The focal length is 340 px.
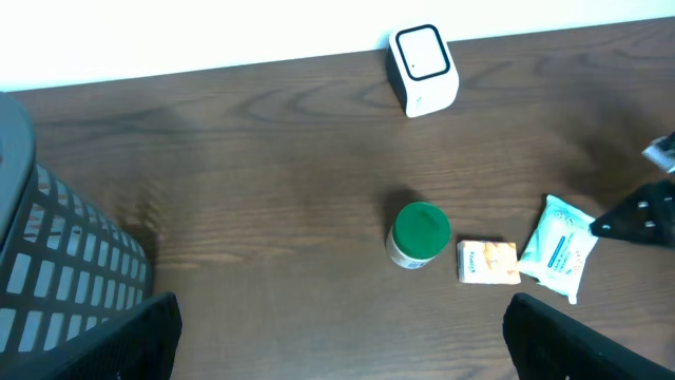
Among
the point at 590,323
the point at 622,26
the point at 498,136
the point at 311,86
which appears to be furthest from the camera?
the point at 622,26

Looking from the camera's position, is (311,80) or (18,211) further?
(311,80)

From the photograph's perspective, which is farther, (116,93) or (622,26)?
(622,26)

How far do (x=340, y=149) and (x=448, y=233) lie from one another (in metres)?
0.223

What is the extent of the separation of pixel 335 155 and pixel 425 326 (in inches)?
10.93

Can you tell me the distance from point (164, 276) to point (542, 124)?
0.630m

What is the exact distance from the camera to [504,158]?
1.775 feet

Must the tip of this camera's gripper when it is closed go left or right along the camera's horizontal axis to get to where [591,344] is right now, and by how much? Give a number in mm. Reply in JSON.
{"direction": "right", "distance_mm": 51}

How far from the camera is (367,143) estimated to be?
21.72 inches

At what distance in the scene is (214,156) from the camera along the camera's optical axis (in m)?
0.540

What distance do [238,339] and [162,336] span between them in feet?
1.256

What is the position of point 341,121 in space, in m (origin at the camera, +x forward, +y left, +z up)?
(0.568, -0.002, 0.113)

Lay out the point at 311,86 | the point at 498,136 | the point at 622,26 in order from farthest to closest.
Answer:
the point at 622,26 → the point at 311,86 → the point at 498,136

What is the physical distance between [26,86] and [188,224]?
0.411m

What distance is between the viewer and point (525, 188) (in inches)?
20.50

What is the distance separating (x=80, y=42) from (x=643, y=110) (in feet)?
3.069

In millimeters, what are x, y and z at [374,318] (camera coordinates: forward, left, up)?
(445, -45, -166)

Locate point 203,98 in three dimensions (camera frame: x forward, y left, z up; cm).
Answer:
(58.6, 23.6, 15.7)

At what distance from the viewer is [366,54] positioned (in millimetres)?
628

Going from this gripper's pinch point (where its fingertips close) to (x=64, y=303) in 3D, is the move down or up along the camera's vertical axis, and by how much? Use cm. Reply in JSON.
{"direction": "down", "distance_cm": 5.8}

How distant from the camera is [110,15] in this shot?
0.501 meters

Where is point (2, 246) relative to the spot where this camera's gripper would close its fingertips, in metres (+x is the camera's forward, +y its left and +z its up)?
(0.110, 0.203, 0.000)

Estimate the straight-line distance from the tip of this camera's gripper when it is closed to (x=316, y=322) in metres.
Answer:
0.374

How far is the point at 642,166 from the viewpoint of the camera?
1.764ft

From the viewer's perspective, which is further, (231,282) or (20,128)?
(231,282)

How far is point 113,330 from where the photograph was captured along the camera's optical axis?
0.071 meters

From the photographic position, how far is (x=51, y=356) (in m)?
0.061
